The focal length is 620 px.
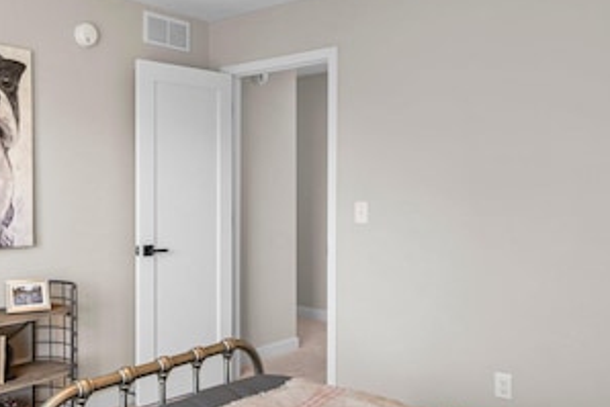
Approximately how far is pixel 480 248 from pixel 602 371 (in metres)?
0.74

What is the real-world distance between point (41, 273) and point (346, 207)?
5.88ft

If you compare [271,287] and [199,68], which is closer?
[199,68]

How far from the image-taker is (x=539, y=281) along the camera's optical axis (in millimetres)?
3208

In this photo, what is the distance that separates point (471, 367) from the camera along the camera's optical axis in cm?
337

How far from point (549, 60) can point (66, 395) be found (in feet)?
8.65

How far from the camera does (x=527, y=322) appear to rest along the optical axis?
324 cm

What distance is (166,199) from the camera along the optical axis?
151 inches

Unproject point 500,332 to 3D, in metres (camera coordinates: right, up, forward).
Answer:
(0.93, -0.64, 3.30)

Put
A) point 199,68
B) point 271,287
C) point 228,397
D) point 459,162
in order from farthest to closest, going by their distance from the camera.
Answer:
point 271,287
point 199,68
point 459,162
point 228,397

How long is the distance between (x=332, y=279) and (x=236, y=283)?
91cm

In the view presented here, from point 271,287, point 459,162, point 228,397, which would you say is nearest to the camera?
point 228,397

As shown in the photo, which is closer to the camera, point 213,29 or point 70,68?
point 70,68

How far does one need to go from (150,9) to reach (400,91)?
5.44ft

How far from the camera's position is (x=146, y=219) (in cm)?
370

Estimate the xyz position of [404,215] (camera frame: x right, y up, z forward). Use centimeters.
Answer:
(51, -7, 355)

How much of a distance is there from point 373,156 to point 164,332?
1653 millimetres

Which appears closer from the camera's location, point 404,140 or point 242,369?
point 404,140

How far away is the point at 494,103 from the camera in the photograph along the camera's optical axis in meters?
3.32

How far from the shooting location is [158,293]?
3.76 meters

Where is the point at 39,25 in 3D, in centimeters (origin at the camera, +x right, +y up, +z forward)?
(-147, 99, 325)

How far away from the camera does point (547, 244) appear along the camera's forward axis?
3.19 meters

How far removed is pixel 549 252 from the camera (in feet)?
10.4
